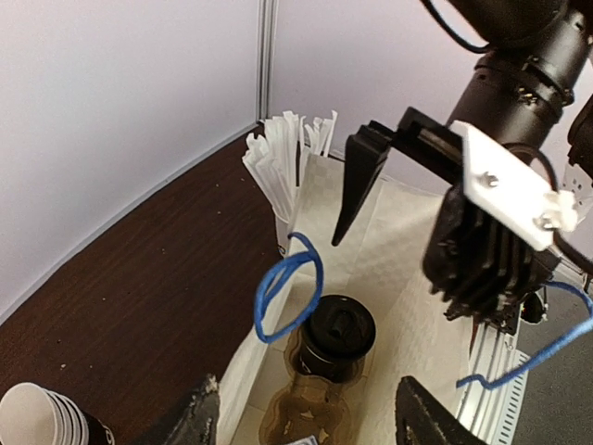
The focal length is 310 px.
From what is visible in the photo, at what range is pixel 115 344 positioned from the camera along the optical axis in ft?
1.328

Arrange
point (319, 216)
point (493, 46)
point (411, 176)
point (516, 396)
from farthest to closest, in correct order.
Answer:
point (411, 176) > point (516, 396) > point (319, 216) > point (493, 46)

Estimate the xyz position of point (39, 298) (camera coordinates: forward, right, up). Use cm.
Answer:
(42.6, -49.3, -12.5)

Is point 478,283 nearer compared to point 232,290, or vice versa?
point 478,283

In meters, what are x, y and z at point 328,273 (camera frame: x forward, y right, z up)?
(0.387, 0.030, -0.053)

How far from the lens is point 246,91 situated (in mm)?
784

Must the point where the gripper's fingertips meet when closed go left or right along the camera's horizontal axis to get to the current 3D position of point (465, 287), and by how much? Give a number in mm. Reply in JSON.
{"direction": "right", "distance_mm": 48}

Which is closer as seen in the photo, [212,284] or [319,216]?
[319,216]

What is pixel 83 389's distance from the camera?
1.134 ft

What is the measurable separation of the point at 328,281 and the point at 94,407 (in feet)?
1.285

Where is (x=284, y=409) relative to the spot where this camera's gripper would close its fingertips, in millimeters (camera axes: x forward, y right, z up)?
(265, -26, -176)

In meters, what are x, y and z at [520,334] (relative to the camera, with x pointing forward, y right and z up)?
(0.474, 0.410, -0.194)

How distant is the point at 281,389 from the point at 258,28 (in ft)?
2.638

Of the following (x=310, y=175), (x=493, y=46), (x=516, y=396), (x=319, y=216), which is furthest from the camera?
(x=516, y=396)

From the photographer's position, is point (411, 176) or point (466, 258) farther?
point (411, 176)

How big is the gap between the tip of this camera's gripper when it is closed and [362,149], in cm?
12.1

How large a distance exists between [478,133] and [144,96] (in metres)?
0.608

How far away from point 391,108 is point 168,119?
506mm

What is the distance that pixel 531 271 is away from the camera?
0.075 metres

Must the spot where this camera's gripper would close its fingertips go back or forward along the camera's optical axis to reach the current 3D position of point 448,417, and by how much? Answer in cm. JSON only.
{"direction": "back", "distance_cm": 2.9}

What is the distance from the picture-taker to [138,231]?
558mm

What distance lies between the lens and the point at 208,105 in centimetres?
69.2

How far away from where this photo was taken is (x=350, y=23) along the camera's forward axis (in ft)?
1.948

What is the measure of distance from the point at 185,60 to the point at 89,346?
0.578 metres

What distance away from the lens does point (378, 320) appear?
441mm

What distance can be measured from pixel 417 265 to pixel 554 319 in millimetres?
452

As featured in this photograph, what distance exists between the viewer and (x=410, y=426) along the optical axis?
0.255 ft
